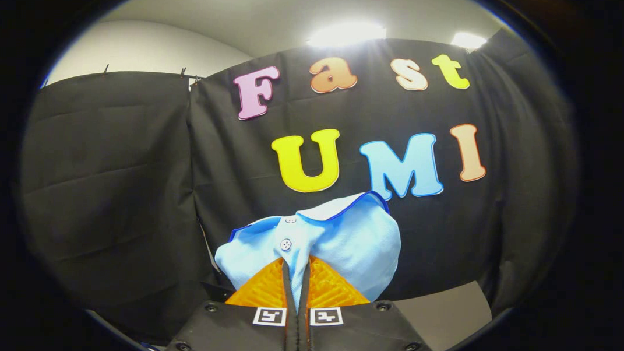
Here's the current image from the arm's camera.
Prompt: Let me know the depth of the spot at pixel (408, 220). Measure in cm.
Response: Looks like 78.1 centimeters.

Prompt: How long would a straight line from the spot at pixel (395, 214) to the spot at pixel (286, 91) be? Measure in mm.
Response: Straight line: 859 millimeters.

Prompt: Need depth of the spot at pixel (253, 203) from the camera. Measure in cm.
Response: It's 91.1 centimeters away.

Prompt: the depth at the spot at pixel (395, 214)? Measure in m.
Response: The depth is 0.795 meters.

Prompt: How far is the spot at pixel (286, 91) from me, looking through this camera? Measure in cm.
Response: Roughly 87.6 centimeters.

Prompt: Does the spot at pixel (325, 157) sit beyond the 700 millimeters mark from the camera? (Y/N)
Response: Y

